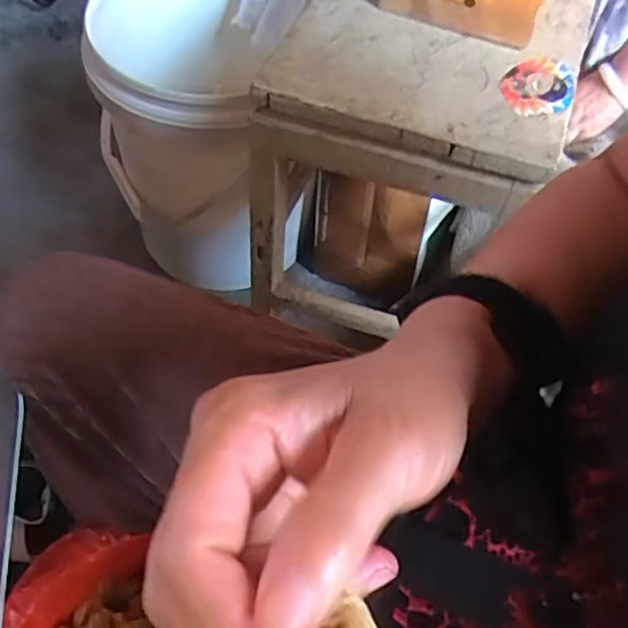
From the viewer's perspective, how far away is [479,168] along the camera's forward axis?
1.789 ft

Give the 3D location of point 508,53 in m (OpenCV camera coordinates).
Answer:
(0.173, -0.232, 0.609)

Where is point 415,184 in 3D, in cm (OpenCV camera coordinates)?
(8.7, -11.1, 58.1)

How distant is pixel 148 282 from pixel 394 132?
0.25 metres

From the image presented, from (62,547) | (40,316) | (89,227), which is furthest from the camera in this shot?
(89,227)

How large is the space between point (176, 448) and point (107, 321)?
0.08 meters

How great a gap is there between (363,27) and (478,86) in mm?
119

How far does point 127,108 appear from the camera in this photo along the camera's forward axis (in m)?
0.71

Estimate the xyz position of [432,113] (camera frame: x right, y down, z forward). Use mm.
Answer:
(95, -161, 547)

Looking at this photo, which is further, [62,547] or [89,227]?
[89,227]

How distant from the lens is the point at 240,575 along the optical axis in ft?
0.52

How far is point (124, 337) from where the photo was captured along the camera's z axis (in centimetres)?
36.1

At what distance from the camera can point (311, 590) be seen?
0.507ft

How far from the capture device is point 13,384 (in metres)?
0.38

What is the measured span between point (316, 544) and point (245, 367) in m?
0.23

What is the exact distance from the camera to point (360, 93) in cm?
55.8

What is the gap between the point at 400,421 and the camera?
17.5cm

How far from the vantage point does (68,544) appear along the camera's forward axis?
53.6 cm

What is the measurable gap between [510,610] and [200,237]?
67.5 centimetres

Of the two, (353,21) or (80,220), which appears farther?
(80,220)

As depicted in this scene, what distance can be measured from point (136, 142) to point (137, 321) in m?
0.44

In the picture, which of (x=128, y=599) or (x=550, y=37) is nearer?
(x=128, y=599)

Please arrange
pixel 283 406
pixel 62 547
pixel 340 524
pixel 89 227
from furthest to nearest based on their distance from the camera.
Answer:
pixel 89 227 > pixel 62 547 > pixel 283 406 > pixel 340 524
